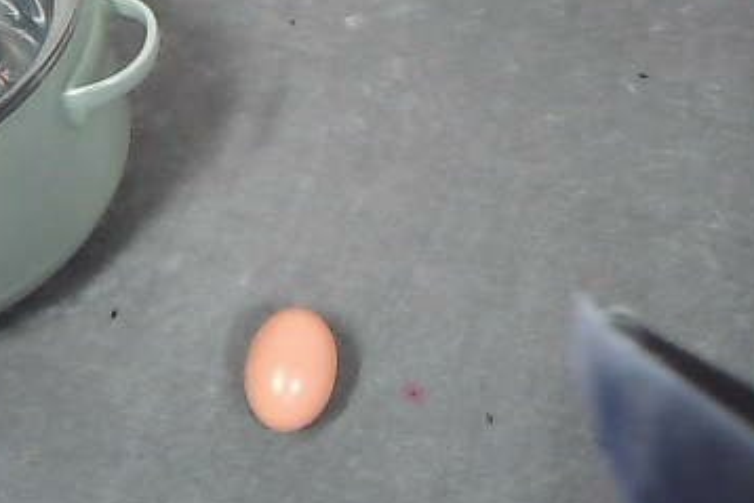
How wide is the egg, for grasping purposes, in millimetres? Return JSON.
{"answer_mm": 42}
